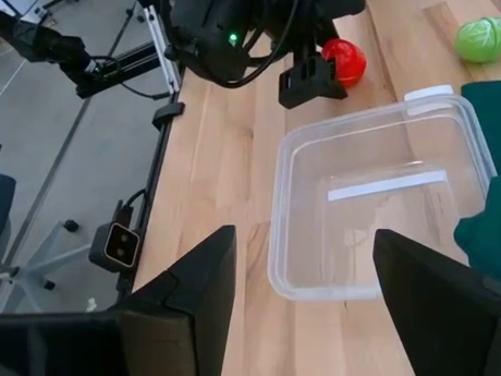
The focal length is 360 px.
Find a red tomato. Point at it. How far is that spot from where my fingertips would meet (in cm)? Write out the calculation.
Where the fingertips would meet: at (302, 244), depth ≈ 10.9 cm
Red tomato: at (344, 47), depth ≈ 43.0 cm
Ahead = object depth - fingertip depth = 43.0 - 10.9 = 32.1 cm
Right of the fingertips ≈ 8.3 cm
Down from the fingertips ≈ -18.4 cm
Total distance = √(ahead² + right² + down²) = √(32.1² + 8.3² + (-18.4)²) = 37.9 cm
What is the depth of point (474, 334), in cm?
6.6
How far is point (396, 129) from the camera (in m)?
0.327
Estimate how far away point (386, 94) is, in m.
0.420
